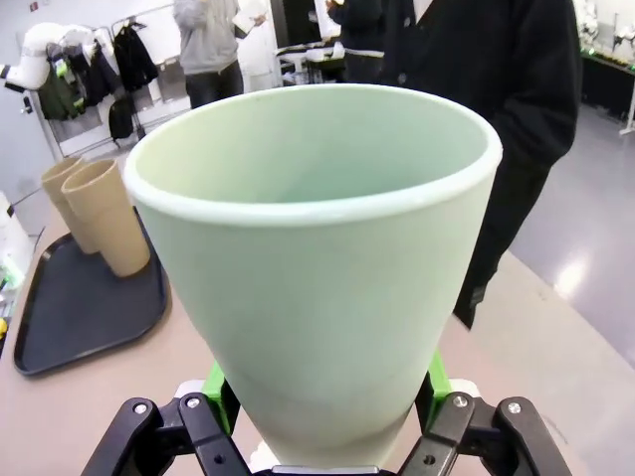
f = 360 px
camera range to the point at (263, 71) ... 4.11 m
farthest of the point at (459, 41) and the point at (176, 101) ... The point at (176, 101)
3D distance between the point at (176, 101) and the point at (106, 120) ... 0.88 m
